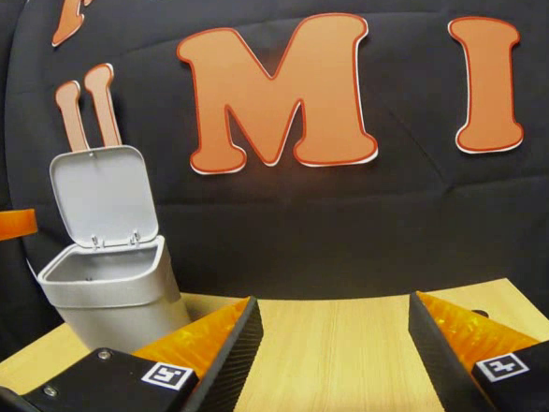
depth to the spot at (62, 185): 50.9 cm
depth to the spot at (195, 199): 64.8 cm
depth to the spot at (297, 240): 65.0 cm
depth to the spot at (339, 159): 57.7 cm
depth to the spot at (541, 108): 47.0 cm
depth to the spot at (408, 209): 60.3 cm
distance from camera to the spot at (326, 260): 66.2 cm
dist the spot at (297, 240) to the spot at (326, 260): 8.6 cm
